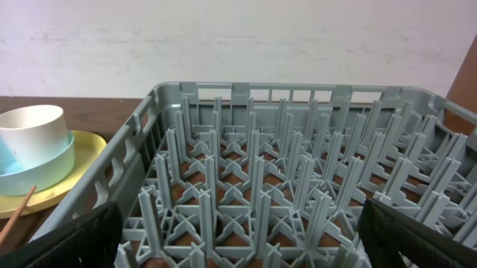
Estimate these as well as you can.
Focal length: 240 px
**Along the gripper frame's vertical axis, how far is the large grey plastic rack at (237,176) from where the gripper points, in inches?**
down: 5.3 inches

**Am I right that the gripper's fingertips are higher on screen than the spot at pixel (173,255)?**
yes

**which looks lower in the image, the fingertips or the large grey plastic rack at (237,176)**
the fingertips

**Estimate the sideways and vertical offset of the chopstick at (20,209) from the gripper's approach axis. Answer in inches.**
left: 9.5 inches; down: 4.6 inches

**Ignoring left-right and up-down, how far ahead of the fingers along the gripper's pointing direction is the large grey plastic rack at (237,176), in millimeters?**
225 millimeters

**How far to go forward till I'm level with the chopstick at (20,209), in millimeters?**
134 millimeters

